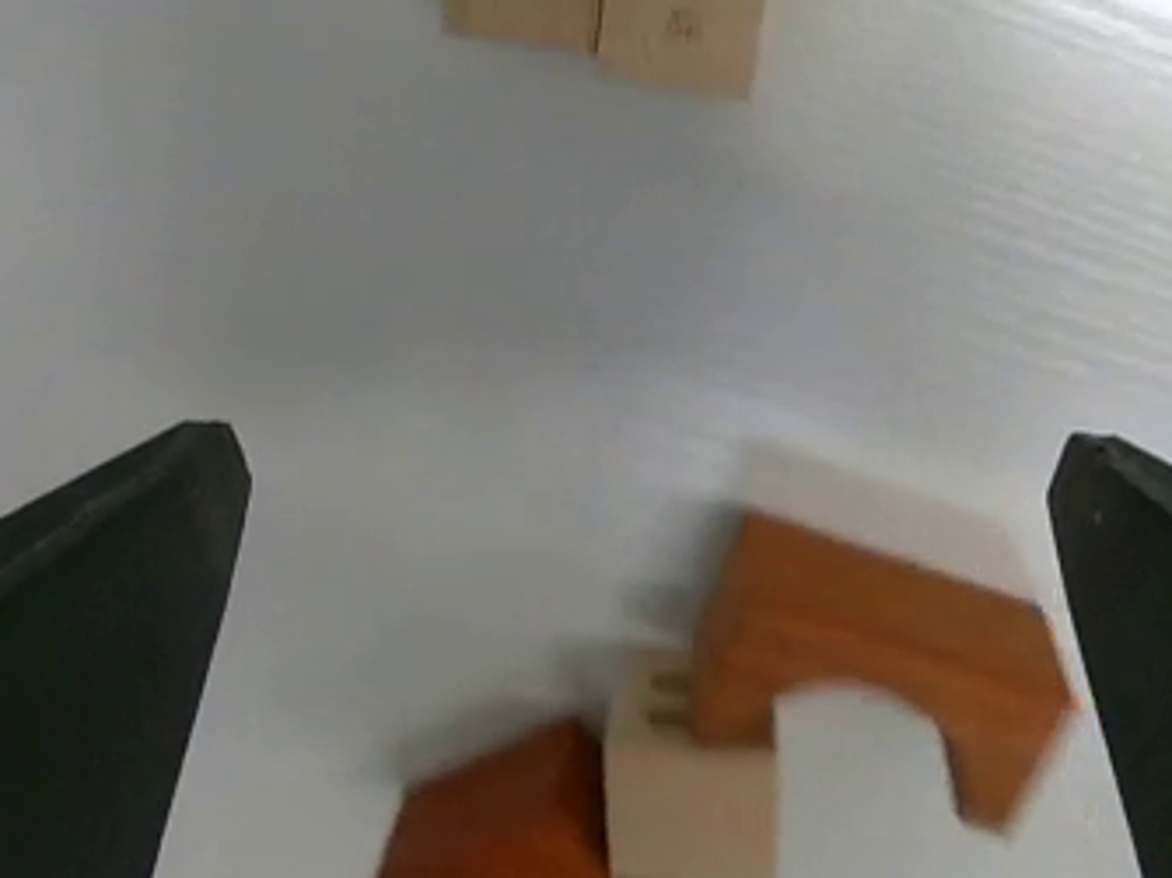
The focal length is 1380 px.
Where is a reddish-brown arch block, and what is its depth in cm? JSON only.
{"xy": [813, 606], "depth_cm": 22.6}
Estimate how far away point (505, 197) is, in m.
0.229
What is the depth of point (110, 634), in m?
0.114
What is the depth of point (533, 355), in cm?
23.8
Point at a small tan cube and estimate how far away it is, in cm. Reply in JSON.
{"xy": [687, 806], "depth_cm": 23.3}
